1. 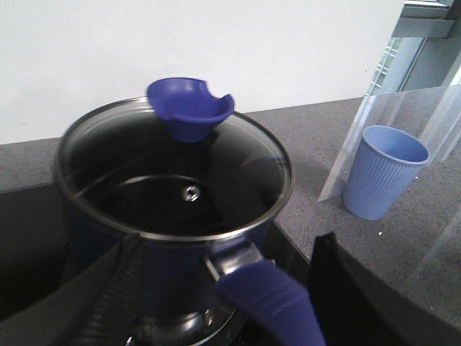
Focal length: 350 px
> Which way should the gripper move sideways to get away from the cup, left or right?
Left
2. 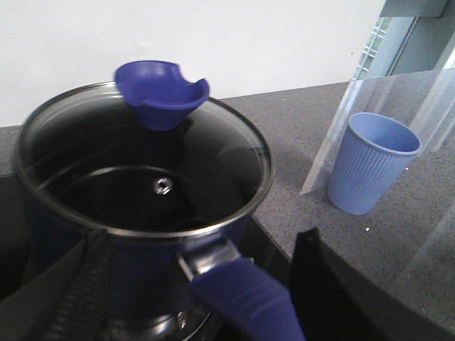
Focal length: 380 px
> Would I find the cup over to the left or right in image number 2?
Right
